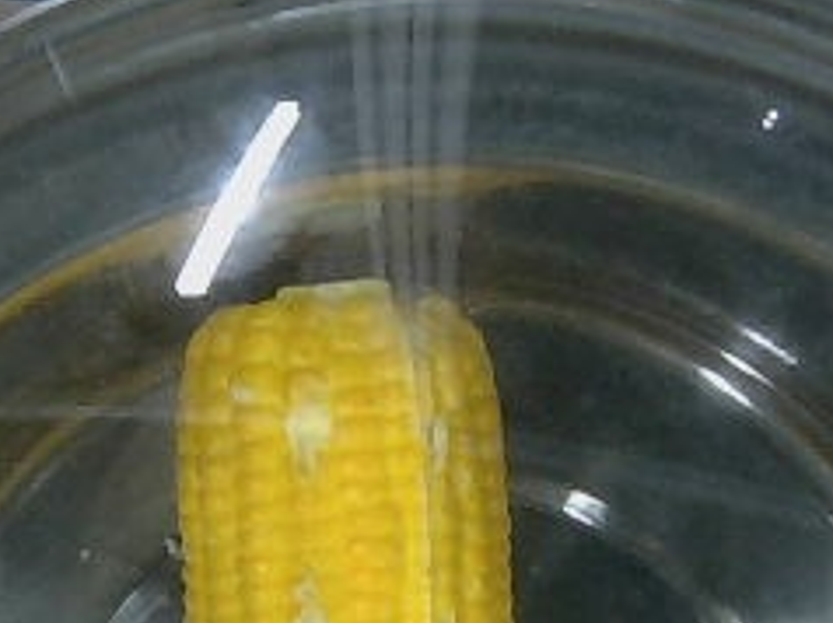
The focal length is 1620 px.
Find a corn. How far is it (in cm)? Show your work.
Location: (334, 533)
Opposite edges: (182, 560), (507, 539)
Size in the image = sqrt((507 - 182)**2 + (560 - 539)**2) = 326 px
Real size ~ 4.9 cm
Distance from the camera = focal length * real size / size in the image = 1620 * 4.9 / 326 = 24.3 cm
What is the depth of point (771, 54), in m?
0.198
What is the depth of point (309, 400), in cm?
23.1
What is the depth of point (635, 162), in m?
0.211
